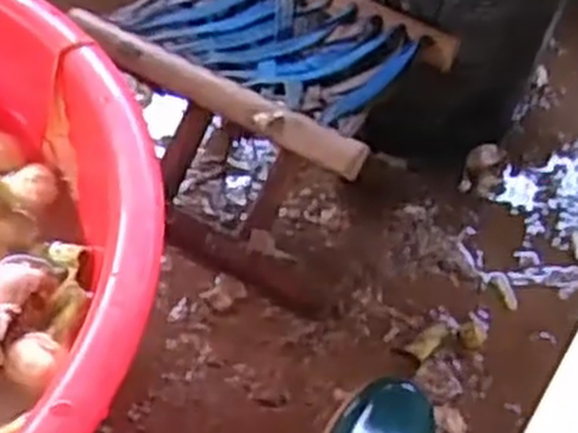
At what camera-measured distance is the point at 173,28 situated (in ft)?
2.48

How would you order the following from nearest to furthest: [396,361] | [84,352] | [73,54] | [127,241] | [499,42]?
[84,352], [127,241], [73,54], [396,361], [499,42]

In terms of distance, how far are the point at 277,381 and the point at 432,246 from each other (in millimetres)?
213

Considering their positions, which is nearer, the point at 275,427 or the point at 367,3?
the point at 275,427

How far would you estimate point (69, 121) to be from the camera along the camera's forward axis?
27.12 inches

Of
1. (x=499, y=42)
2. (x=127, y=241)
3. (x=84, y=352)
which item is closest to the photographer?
(x=84, y=352)

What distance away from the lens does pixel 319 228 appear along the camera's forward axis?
84.9cm

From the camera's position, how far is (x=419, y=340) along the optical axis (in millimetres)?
764

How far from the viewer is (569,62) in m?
1.07

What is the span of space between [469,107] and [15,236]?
1.447 ft

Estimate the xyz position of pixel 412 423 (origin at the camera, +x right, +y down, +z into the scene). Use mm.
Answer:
(90, 151, 672)

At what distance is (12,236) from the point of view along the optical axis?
672 millimetres

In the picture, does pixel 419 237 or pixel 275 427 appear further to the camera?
pixel 419 237

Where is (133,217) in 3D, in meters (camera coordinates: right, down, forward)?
(-0.099, 0.001, 0.571)

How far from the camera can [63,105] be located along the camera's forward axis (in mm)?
692

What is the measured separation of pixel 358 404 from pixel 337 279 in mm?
156

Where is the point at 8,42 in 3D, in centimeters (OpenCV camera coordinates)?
(-25.3, -15.7, 80.0)

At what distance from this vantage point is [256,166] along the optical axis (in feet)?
2.90

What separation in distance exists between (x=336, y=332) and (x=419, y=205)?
0.574 feet

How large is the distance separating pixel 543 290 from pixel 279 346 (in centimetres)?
24.9

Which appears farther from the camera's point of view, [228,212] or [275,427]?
[228,212]

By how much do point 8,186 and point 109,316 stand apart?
0.23 m

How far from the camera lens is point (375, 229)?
85.6cm
